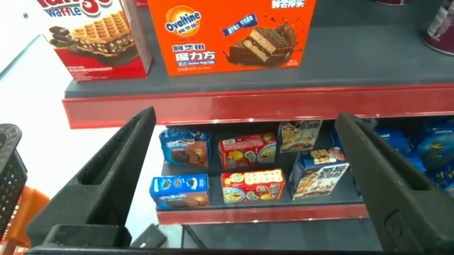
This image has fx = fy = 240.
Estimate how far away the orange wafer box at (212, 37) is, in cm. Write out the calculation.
Real size ≈ 17.3 cm
Edge pixels: (157, 37), (306, 37)
Size in the image = 306 - 157 = 149 px
Distance from the camera = focal length · real size / size in the image = 240 · 17.3 / 149 = 27.9 cm
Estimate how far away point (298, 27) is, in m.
0.264
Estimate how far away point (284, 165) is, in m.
0.708
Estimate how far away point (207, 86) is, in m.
0.291
